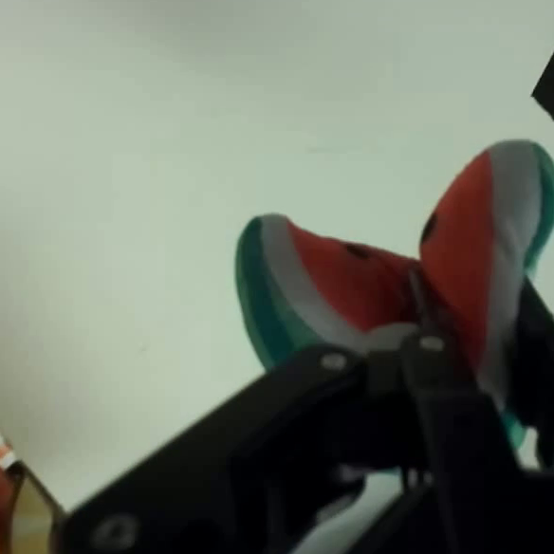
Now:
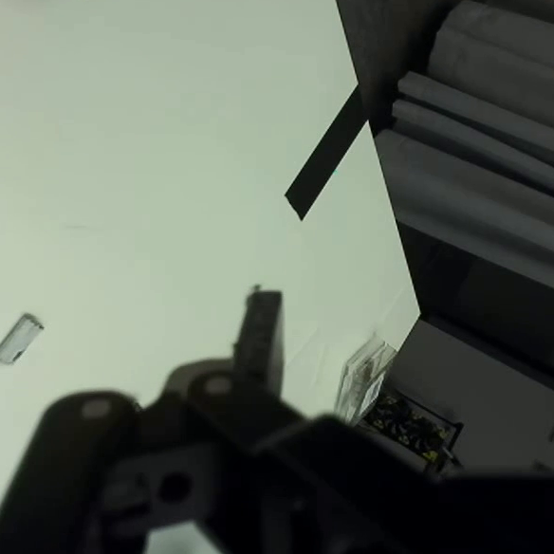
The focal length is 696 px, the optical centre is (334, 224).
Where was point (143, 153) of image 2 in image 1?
[372, 70]
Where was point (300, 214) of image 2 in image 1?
[552, 114]
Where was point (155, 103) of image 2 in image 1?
[375, 18]
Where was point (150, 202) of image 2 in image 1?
[386, 119]
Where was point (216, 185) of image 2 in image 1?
[453, 94]
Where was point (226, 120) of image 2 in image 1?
[453, 23]
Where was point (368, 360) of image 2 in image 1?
out of view
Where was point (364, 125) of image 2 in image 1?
out of view
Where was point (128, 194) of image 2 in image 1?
[364, 114]
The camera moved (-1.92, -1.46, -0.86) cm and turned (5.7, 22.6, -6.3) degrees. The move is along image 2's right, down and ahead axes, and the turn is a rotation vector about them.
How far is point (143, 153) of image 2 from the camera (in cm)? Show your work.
Match in image 1: (372, 70)
Lens distortion: small
Corrected for the turn = (372, 70) rotated by (-5.7, -22.6, 6.3) degrees = (104, 125)
Disparity in x = 104 - 143 = -39 px
Pixels from centre = 104 - 334 = -230 px
Depth = (focal length · move right - pixels from centre · move ahead) / disparity = (696 · (-1.92) - (-230) · (-0.86)) / (-39) = (-1336.32 - 197.8) / (-39) = -1534.12 / (-39) = 39.3 cm
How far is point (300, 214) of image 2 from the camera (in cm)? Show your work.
Match in image 1: (552, 114)
Lens distortion: small
Corrected for the turn = (552, 114) rotated by (-5.7, -22.6, 6.3) degrees = (277, 197)
Disparity in x = 277 - 300 = -23 px
Pixels from centre = 277 - 334 = -57 px
Depth = (focal length · move right - pixels from centre · move ahead) / disparity = (696 · (-1.92) - (-57) · (-0.86)) / (-23) = (-1336.32 - 49.02) / (-23) = -1385.34 / (-23) = 60.2 cm
